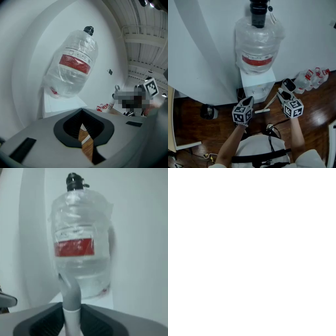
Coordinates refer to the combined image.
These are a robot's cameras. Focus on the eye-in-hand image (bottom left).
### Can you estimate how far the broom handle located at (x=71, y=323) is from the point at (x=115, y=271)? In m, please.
0.448 m.

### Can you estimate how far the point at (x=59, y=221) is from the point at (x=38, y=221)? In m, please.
0.359 m.

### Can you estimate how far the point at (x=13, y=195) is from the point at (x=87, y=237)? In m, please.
0.596 m.

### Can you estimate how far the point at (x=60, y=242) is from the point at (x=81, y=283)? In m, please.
0.170 m.

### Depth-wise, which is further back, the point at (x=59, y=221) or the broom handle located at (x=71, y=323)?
The point at (x=59, y=221).

